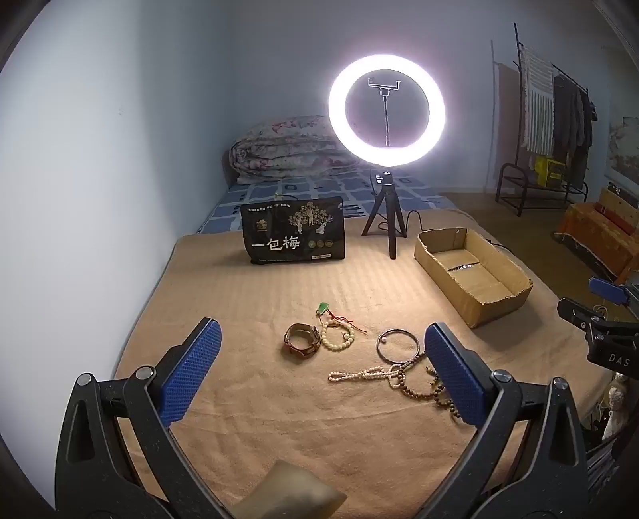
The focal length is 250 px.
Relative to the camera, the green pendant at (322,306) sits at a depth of 17.6 in.
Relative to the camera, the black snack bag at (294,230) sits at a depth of 21.8 in.
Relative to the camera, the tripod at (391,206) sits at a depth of 22.1 in.
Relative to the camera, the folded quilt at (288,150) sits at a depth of 46.7 in.
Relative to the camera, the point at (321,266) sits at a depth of 22.1 in.
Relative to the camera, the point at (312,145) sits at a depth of 46.8 in.
